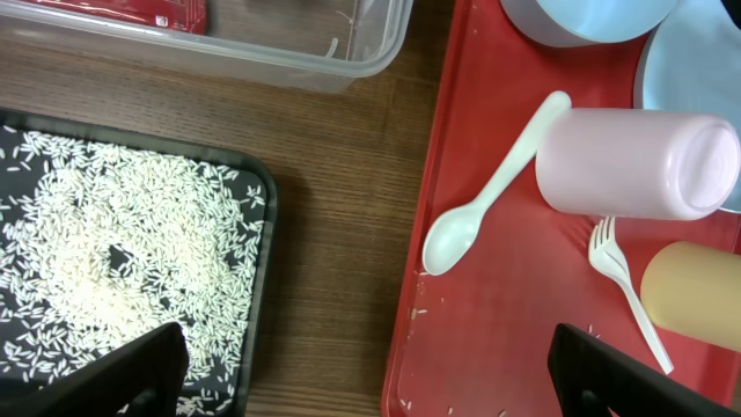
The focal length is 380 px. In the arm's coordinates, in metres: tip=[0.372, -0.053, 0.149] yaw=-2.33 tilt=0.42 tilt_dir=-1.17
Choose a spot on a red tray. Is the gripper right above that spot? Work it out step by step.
Red tray: at (523, 285)
Where the gripper would land: (326, 242)
Offset right in the picture: about 0.148 m
Offset up in the picture: about -0.035 m
Picture right, in the arm's axes = (cos(yaw), sin(yaw)) = (cos(-2.33), sin(-2.33)) = (-0.688, -0.725)
Picture up, in the arm's axes = (-sin(yaw), cos(yaw)) = (0.725, -0.688)
Move = offset right * picture right + offset up * picture up = 0.148 * (-0.688, -0.725) + (-0.035) * (0.725, -0.688) = (-0.127, -0.083) m
New position = tip + move = (0.372, -0.053) + (-0.127, -0.083) = (0.245, -0.136) m
Distance to move = sqrt((-0.127)^2 + (-0.083)^2) = 0.152 m
Lined up (within 0.02 m)? 0.152 >= 0.02, so no
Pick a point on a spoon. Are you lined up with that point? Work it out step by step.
Spoon: at (454, 231)
Where the gripper would land: (326, 242)
Offset right in the picture: about 0.087 m
Offset up in the picture: about 0.008 m
Picture right, in the arm's axes = (cos(yaw), sin(yaw)) = (cos(-2.33), sin(-2.33)) = (-0.688, -0.725)
Picture up, in the arm's axes = (-sin(yaw), cos(yaw)) = (0.725, -0.688)
Move = offset right * picture right + offset up * picture up = 0.087 * (-0.688, -0.725) + 0.008 * (0.725, -0.688) = (-0.054, -0.069) m
New position = tip + move = (0.372, -0.053) + (-0.054, -0.069) = (0.318, -0.122) m
Distance to move = sqrt((-0.054)^2 + (-0.069)^2) = 0.088 m
Lined up (within 0.02 m)? 0.088 >= 0.02, so no
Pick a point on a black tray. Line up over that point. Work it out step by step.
Black tray: at (21, 121)
Where the gripper would land: (326, 242)
Offset right in the picture: about -0.174 m
Offset up in the picture: about 0.073 m
Picture right, in the arm's axes = (cos(yaw), sin(yaw)) = (cos(-2.33), sin(-2.33)) = (-0.688, -0.725)
Picture up, in the arm's axes = (-sin(yaw), cos(yaw)) = (0.725, -0.688)
Move = offset right * picture right + offset up * picture up = -0.174 * (-0.688, -0.725) + 0.073 * (0.725, -0.688) = (0.173, 0.076) m
New position = tip + move = (0.372, -0.053) + (0.173, 0.076) = (0.545, 0.023) m
Distance to move = sqrt(0.173^2 + 0.076^2) = 0.189 m
Lined up before moving (within 0.02 m)? 0.189 >= 0.02, so no
